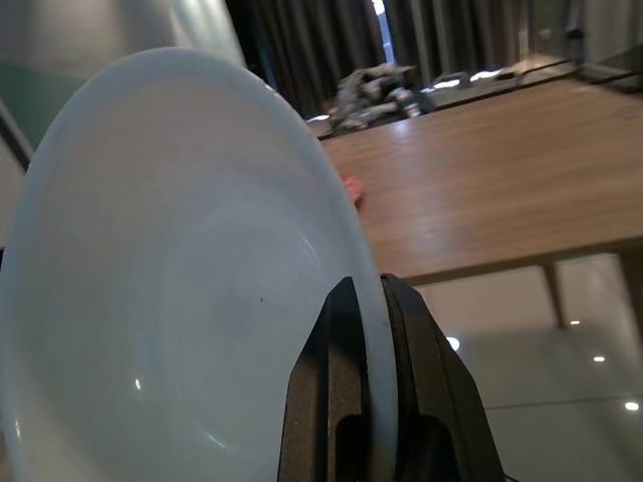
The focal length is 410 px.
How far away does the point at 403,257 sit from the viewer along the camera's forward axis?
463 mm

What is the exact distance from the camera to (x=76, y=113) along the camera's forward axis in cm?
11.6

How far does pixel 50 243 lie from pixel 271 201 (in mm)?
79

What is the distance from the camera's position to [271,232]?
126 mm

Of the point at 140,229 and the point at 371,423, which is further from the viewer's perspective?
the point at 140,229

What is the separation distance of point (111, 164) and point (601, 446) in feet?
3.589

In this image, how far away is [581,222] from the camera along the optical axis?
423 mm

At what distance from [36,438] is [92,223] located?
71mm

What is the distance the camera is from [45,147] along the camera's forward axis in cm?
12.5

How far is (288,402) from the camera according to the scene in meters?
0.067

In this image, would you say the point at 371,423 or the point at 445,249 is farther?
the point at 445,249

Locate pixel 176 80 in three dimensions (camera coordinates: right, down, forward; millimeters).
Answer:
(-37, -39, 101)

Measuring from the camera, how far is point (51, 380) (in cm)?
13.5

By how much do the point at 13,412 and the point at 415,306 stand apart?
0.133m

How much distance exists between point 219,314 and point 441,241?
373 millimetres

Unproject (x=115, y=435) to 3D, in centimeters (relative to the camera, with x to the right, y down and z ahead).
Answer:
(-7.1, 6.8, 13.5)

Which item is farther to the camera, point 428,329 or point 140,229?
point 140,229

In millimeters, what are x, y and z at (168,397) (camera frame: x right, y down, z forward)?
(-55, 57, 140)

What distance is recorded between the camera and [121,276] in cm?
14.6

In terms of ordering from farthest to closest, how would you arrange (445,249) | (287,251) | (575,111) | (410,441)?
(575,111) > (445,249) > (287,251) > (410,441)

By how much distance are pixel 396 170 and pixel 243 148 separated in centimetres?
66.8

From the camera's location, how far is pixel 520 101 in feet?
2.847

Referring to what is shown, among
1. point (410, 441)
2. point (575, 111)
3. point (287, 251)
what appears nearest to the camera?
point (410, 441)
